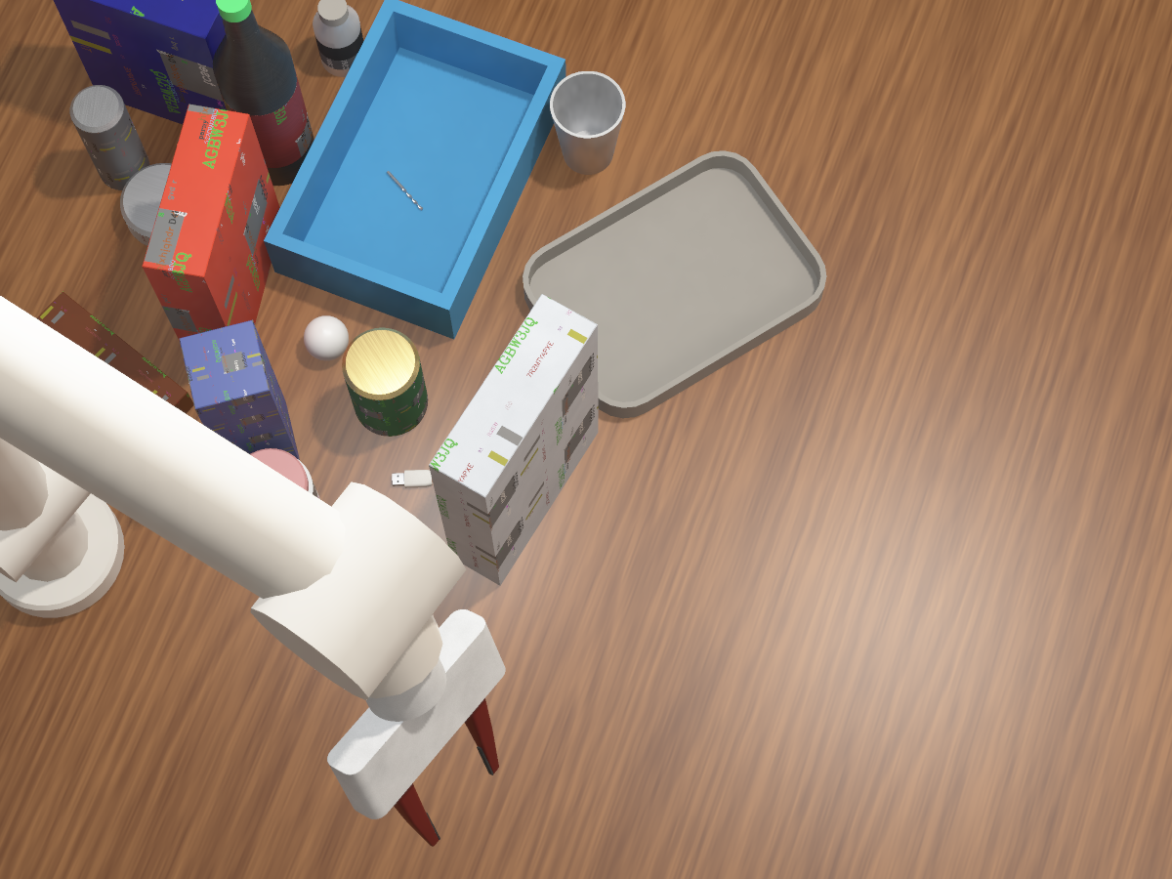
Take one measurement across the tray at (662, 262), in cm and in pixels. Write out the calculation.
True span ≈ 20.6 cm
Edges: (625, 200), (724, 366)
Apparent span = sqrt((724 - 625)^2 + (366 - 200)^2) = 193 px
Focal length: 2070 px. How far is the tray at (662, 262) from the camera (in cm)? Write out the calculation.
Depth = focal length * true span / apparent span = 2070 * 20.6 / 193 = 220.9 cm
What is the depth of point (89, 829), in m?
1.927
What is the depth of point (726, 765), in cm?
194.3
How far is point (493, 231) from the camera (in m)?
2.084
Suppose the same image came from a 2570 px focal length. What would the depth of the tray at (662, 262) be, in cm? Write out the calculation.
Depth = focal length * true span / apparent span = 2570 * 20.6 / 193 = 274.3 cm
